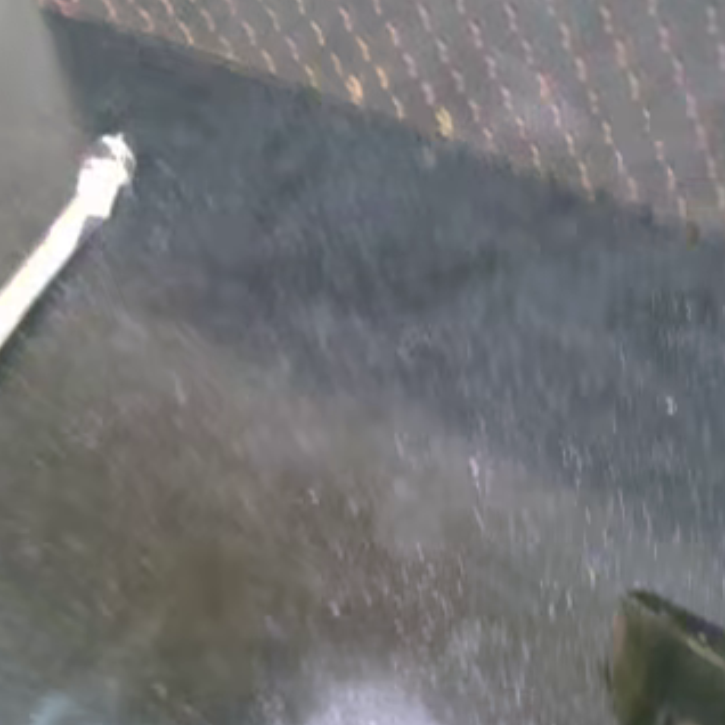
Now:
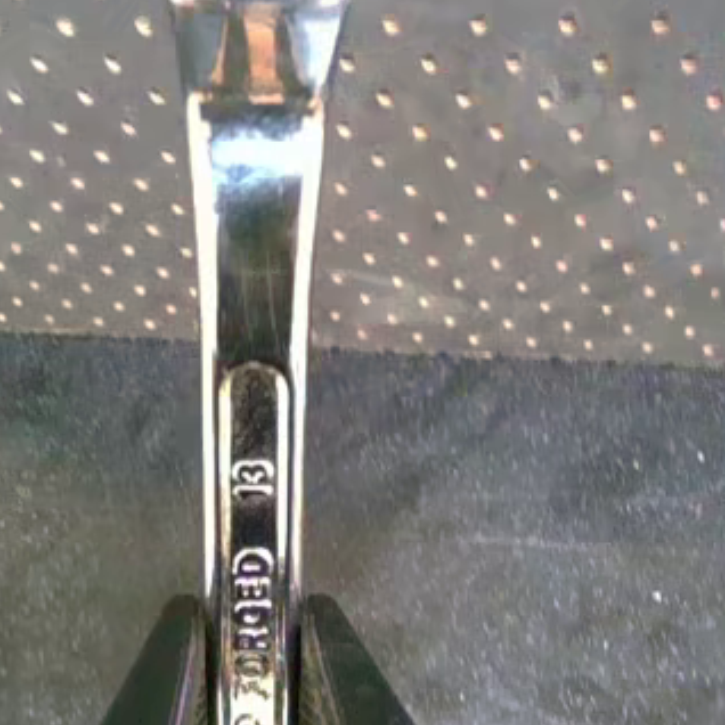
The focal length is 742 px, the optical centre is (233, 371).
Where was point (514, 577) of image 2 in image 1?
[554, 354]
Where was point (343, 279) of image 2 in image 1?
[494, 62]
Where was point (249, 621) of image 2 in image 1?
moved
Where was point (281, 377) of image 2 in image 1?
moved
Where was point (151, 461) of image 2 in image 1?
[277, 178]
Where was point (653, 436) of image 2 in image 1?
[711, 296]
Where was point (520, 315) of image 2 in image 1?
[634, 151]
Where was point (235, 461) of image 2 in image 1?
moved
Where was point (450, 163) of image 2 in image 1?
out of view
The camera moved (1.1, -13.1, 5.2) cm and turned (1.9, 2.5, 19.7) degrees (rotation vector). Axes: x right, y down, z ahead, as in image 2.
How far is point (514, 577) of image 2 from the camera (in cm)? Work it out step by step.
Same point in image 1: (554, 354)
Lens distortion: small
With the camera's turn undone = (554, 354) rotated by (-1.9, -2.5, -19.7) degrees = (496, 279)
Parallax in y = 279 - 577 = -298 px
Pixels from centre = 279 - 371 = -92 px
Depth = (focal length * move down - pixels from centre * move ahead) / parallax = (742 * (-13.1) - (-92) * 5.2) / (-298) = (-9720.2 - (-478.4)) / (-298) = -9241.8 / (-298) = 31.0 cm
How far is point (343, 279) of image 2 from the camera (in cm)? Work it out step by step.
Same point in image 1: (494, 62)
Lens distortion: small
With the camera's turn undone = (494, 62) rotated by (-1.9, -2.5, -19.7) degrees = (344, 31)
Parallax in y = 31 - 279 = -248 px
Pixels from centre = 31 - 371 = -340 px
Depth = (focal length * move down - pixels from centre * move ahead) / parallax = (742 * (-13.1) - (-340) * 5.2) / (-248) = (-9720.2 - (-1768)) / (-248) = -7952.2 / (-248) = 32.1 cm
